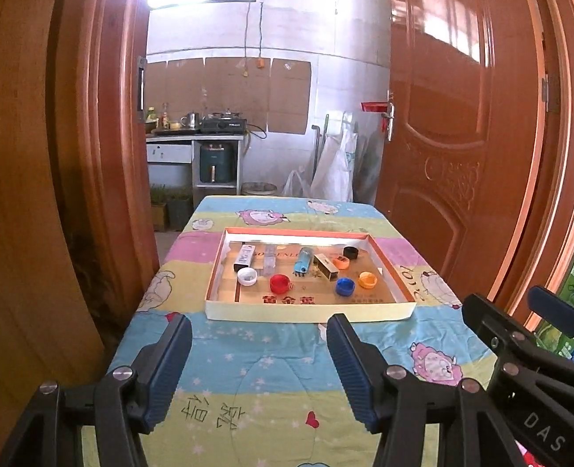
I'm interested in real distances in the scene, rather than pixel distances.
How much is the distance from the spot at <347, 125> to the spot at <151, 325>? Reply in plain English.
Close to 230.5 cm.
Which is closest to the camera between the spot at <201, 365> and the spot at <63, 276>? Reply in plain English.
The spot at <63, 276>, by the look of it.
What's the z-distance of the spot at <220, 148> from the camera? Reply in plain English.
The camera is 182.4 cm from the spot at <220, 148>.
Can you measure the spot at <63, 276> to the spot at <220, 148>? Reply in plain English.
I get 177.6 cm.
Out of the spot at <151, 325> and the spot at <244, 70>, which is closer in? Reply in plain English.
Closer: the spot at <151, 325>
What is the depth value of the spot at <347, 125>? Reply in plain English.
Roughly 221.6 cm from the viewpoint.
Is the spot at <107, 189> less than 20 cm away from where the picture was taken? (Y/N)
N
